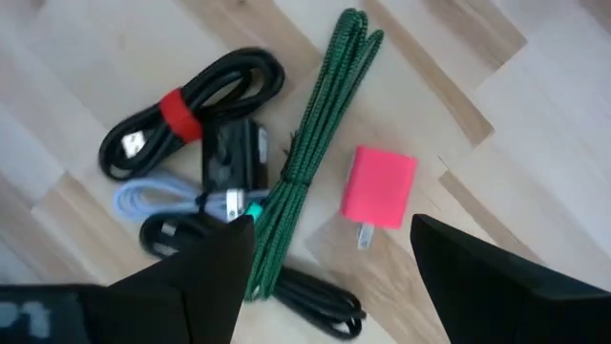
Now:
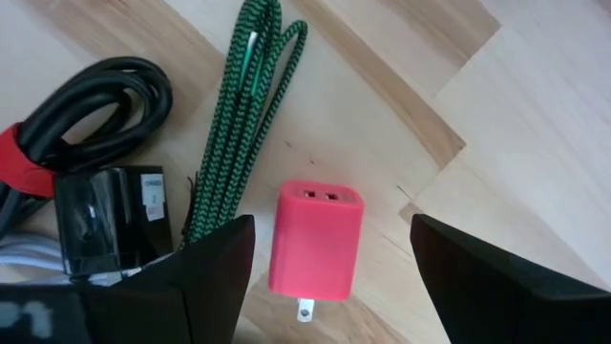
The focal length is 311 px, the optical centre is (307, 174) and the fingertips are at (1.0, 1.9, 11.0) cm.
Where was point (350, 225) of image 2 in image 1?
[406, 173]
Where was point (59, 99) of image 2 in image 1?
[212, 72]
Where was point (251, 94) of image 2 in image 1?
[342, 77]
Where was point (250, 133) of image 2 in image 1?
[340, 104]
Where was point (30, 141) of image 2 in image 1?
[190, 99]
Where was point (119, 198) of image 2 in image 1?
[245, 142]
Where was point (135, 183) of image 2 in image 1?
[255, 133]
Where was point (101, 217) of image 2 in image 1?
[233, 153]
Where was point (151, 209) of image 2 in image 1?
[262, 154]
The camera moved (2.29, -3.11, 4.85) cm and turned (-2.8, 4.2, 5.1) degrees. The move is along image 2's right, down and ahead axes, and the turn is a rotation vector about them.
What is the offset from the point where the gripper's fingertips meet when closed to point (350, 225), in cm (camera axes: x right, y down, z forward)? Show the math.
Match in image 1: (406, 173)
Lens distortion: small
Corrected for the turn = (406, 173) rotated by (2.8, -4.2, -5.1) degrees = (380, 150)
Disparity in y = 150 - 225 = -75 px
Pixels from centre = 150 - 174 = -24 px
Depth = (focal length * move down - pixels from centre * move ahead) / disparity = (311 * (-3.11) - (-24) * 4.85) / (-75) = (-967.21 - (-116.4)) / (-75) = -850.81 / (-75) = 11.3 cm
Right of the camera = (x - centre x) * depth / focal length = (350 - 307) * 11.3 / 311 = 1.6 cm
Down from the camera = (y - centre y) * depth / focal length = (225 - 174) * 11.3 / 311 = 1.9 cm
Offset = (right, down, depth) - fingertips = (1.6, 1.9, 11.3) - (1.0, 1.9, 11.0) = (0.6, 0.0, 0.3) cm
If I closed now, would that point be between the fingertips? yes
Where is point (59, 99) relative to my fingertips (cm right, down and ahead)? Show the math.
Match in image 1: (212, 72)
Lens distortion: small
Corrected for the turn = (212, 72) rotated by (2.8, -4.2, -5.1) degrees = (175, 62)
Disparity in x = 175 - 59 = 116 px
Pixels from centre = 175 - 307 = -132 px
Depth = (focal length * move right - pixels from centre * move ahead) / disparity = (311 * 2.29 - (-132) * 4.85) / 116 = (712.19 - (-640.2)) / 116 = 1352.39 / 116 = 11.7 cm
Right of the camera: about -9.5 cm
Down from the camera: about -2.8 cm
Offset = (right, down, depth) - fingertips = (-9.5, -2.8, 11.7) - (1.0, 1.9, 11.0) = (-10.5, -4.7, 0.7) cm
If I closed now, would that point be between the fingertips? no
